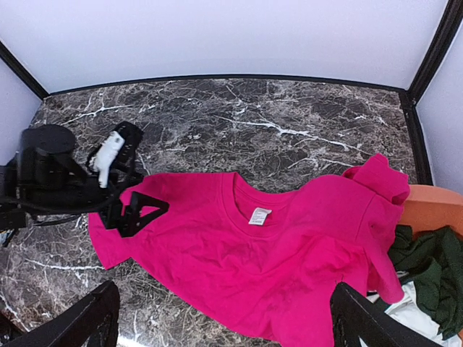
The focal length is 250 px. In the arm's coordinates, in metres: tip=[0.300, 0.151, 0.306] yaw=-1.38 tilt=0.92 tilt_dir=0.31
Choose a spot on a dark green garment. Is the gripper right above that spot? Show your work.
Dark green garment: at (431, 258)
Going straight down, the gripper lands at: (256, 290)
Error right in the picture ≈ 0.279 m
Error up in the picture ≈ 0.008 m
Picture right, in the arm's axes = (cos(yaw), sin(yaw)) = (cos(-1.38), sin(-1.38)) = (0.190, -0.982)
Picture up, in the arm's axes = (-sin(yaw), cos(yaw)) = (0.982, 0.190)
Move = error right × picture right + error up × picture up = 0.279 × (0.190, -0.982) + 0.008 × (0.982, 0.190) = (0.061, -0.272) m
New position = tip + move = (0.300, 0.151) + (0.061, -0.272) = (0.361, -0.121) m
Distance to move = √(0.061² + (-0.272)²) = 0.279 m
Lined up (within 0.02 m)? 0.279 ≥ 0.02, so no
